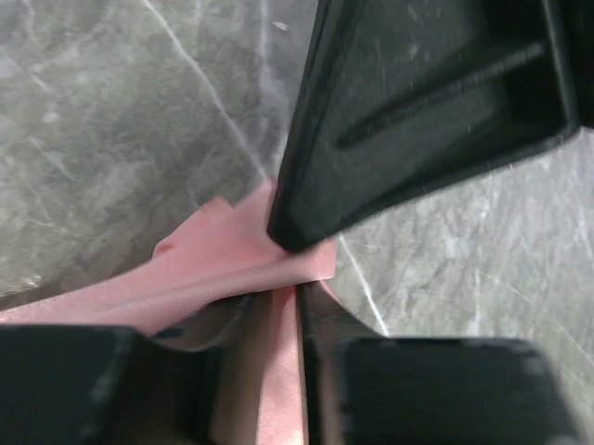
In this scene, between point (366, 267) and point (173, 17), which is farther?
point (366, 267)

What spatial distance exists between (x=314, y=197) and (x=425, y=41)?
0.046 m

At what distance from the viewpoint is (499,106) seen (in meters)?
0.092

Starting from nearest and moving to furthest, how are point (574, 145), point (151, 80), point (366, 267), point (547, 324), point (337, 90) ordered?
point (337, 90)
point (151, 80)
point (366, 267)
point (547, 324)
point (574, 145)

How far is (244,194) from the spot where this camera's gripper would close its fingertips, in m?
0.035

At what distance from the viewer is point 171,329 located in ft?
0.256

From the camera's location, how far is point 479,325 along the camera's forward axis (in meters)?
0.227

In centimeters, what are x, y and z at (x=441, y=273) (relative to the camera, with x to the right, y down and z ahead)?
(8.5, 2.8, 21.2)

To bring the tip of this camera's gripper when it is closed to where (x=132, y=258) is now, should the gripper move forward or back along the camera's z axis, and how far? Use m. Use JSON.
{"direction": "back", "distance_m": 0.019}

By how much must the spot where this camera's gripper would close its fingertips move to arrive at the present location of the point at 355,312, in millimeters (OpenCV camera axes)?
(35, 26, 30)

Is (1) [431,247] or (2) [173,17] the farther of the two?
(1) [431,247]

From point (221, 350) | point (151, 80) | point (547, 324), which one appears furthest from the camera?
point (547, 324)

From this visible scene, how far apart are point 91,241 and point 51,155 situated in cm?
3.1

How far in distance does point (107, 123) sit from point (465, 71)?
0.116m

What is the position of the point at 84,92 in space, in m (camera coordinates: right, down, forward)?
(-0.074, -0.046, 0.126)

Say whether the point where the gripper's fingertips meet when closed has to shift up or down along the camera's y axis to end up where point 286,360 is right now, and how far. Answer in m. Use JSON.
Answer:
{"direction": "down", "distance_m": 0.046}

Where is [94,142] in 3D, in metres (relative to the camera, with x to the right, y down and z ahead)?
(-0.071, -0.029, 0.126)

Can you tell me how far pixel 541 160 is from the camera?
27.8 cm

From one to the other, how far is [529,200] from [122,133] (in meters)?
0.272

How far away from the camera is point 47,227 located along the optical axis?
0.118m

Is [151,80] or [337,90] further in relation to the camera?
[151,80]

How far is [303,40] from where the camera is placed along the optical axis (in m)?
0.173

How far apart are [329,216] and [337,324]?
32mm

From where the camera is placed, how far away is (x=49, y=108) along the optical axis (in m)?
0.120

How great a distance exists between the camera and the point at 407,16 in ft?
0.261

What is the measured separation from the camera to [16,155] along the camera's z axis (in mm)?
115
